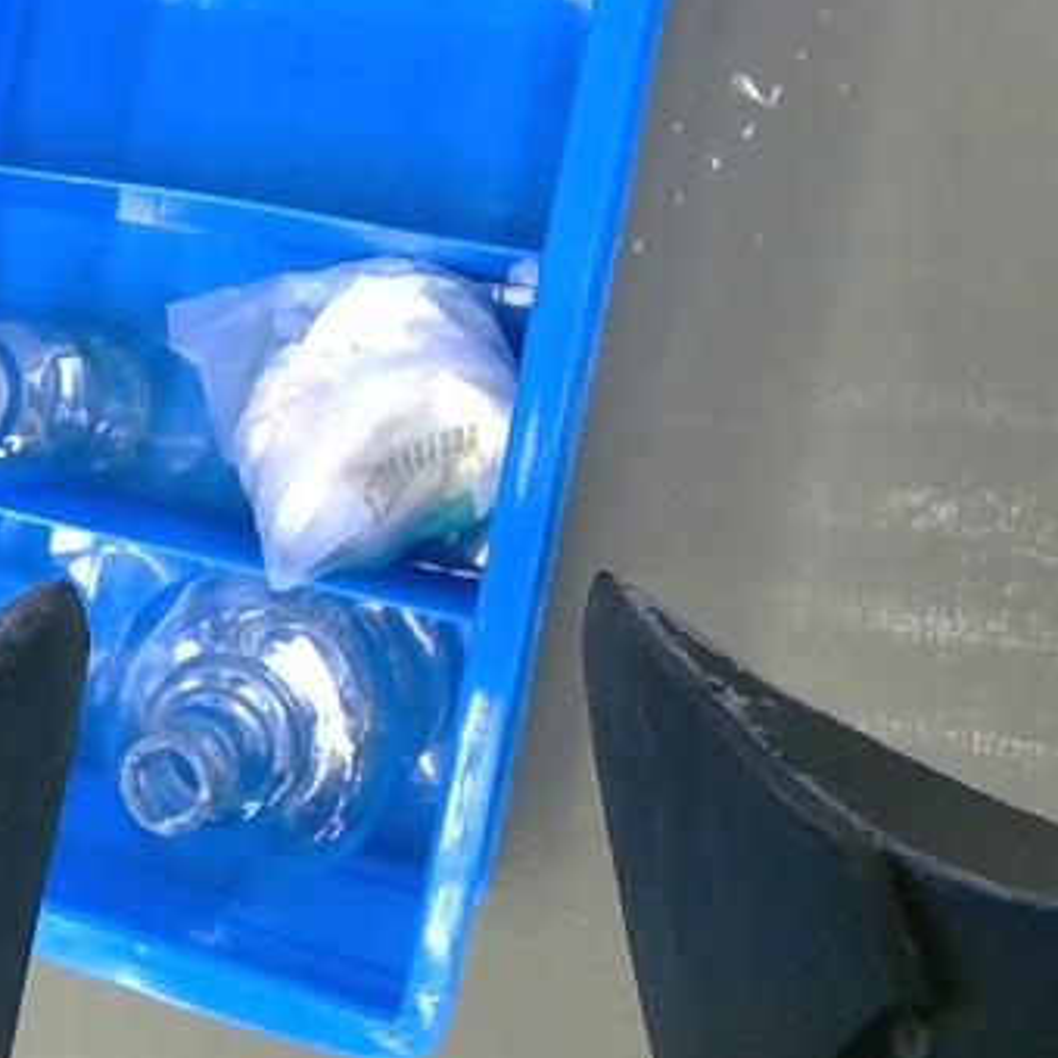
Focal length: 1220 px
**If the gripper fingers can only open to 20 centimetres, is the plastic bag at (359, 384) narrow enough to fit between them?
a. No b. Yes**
b

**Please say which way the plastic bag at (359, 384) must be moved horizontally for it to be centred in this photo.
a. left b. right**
b

